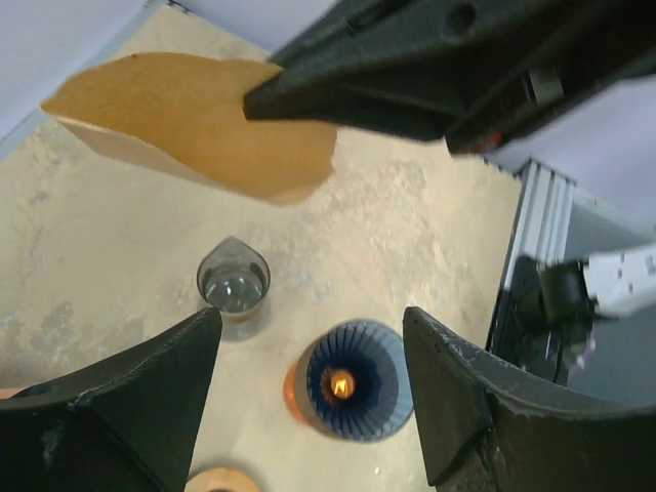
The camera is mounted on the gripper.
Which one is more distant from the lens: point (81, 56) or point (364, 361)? point (81, 56)
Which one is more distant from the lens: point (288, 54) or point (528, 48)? point (288, 54)
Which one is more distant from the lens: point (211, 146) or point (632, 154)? point (632, 154)
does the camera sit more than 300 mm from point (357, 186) yes
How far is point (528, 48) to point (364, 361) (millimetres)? 315 mm
